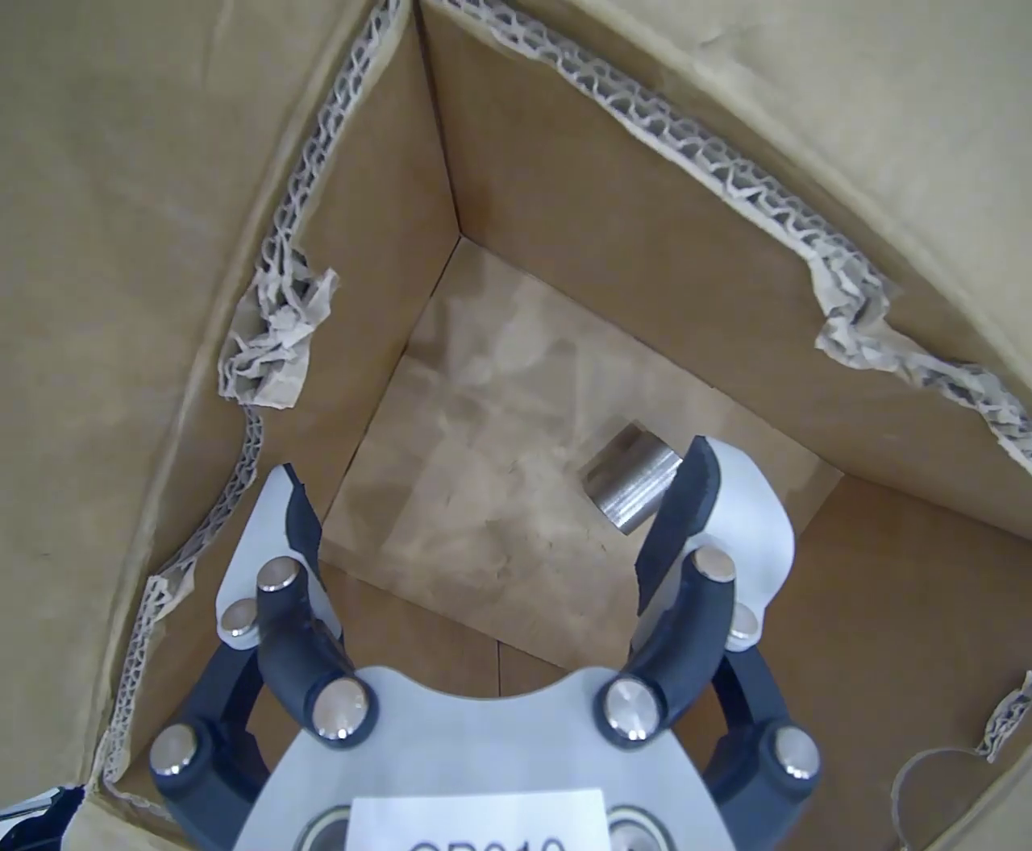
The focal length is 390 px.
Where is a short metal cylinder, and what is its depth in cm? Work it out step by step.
Position in the image: (629, 491)
Edge pixels: (599, 509), (665, 443)
Span in the image = sqrt((665 - 599)**2 + (509 - 443)**2) = 93 px
Actual span ~ 5.3 cm
Depth = focal length * actual span / span in the image = 390 * 5.3 / 93 = 22.2 cm
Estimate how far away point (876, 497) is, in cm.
23.2
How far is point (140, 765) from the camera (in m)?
0.117
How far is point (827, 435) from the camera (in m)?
0.204
